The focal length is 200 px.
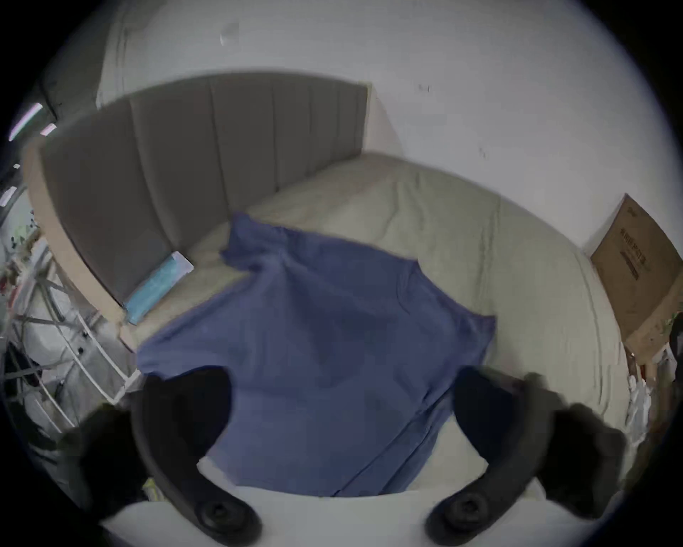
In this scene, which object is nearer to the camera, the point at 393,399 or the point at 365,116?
the point at 393,399

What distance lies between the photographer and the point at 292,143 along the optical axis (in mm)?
473

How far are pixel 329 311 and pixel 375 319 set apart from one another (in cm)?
6.2

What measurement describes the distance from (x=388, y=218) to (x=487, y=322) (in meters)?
0.301

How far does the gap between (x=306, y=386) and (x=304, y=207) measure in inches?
15.13

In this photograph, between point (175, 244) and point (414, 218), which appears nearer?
point (175, 244)

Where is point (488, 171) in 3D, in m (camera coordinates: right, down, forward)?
(0.692, -0.487, 0.708)

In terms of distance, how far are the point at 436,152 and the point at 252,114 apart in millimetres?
834

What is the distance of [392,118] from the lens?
76.9 centimetres

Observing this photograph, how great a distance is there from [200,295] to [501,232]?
28.87 inches

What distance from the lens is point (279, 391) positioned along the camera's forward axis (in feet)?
0.625

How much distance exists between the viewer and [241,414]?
6.51 inches

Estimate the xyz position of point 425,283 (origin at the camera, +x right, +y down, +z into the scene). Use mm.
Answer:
(136, 15, 312)

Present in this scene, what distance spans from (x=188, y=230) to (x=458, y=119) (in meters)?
1.069

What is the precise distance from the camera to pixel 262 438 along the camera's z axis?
5.99 inches

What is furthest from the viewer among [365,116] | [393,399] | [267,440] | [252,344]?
[365,116]

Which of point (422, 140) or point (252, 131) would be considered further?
point (422, 140)

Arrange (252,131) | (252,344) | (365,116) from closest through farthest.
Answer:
(252,344)
(252,131)
(365,116)

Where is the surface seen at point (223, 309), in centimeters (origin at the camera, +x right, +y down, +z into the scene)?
(-16.4, 4.9, 24.8)

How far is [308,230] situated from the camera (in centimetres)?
39.4

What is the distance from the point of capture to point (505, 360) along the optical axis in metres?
0.219

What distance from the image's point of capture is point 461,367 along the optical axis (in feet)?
0.709

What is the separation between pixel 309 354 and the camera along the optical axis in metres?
0.225
